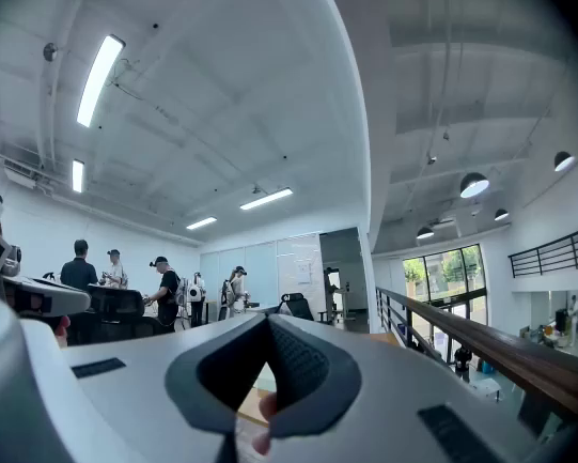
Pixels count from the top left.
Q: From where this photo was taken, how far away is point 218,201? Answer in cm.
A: 433.4 cm
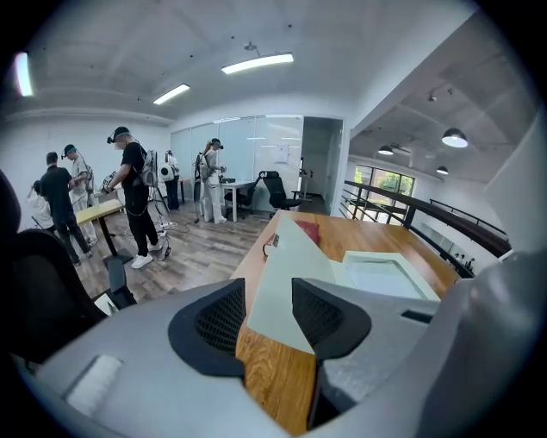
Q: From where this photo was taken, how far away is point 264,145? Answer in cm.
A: 278.6 cm
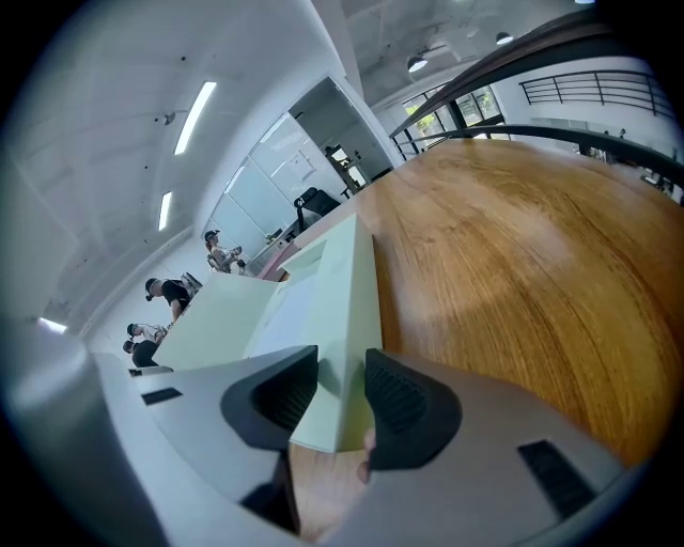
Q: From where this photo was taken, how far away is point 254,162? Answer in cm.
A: 254.3 cm
